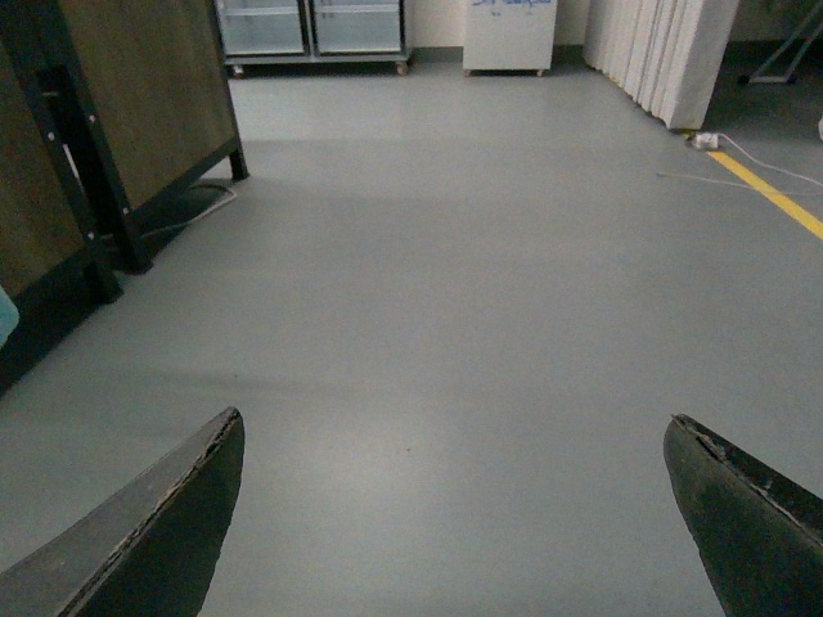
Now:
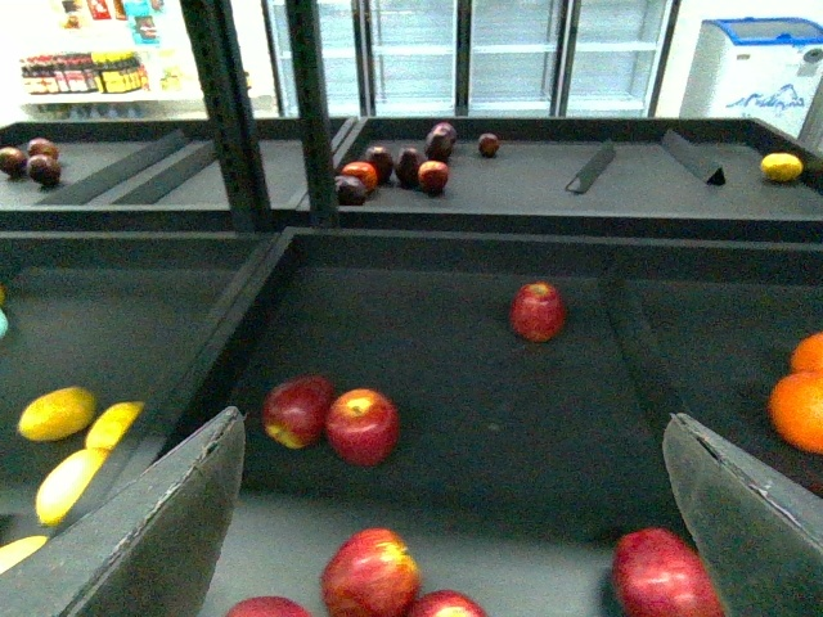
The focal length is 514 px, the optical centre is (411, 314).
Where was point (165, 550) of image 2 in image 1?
on the gripper
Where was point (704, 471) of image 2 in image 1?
on the gripper
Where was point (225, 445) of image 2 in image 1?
on the gripper
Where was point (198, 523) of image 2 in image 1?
on the gripper
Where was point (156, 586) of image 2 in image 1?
on the gripper
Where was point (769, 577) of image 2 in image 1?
on the gripper
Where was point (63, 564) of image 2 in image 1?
on the gripper
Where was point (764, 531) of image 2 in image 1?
on the gripper
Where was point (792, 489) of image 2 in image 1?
on the gripper
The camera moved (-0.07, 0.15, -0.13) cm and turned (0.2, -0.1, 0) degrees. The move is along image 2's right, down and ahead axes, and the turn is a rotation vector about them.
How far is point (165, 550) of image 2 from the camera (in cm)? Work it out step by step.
Same point in image 1: it moves with the camera, so can't triangulate
Depth ≈ 7.2 cm
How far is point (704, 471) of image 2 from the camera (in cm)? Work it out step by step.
Same point in image 1: it moves with the camera, so can't triangulate
Depth ≈ 8.7 cm
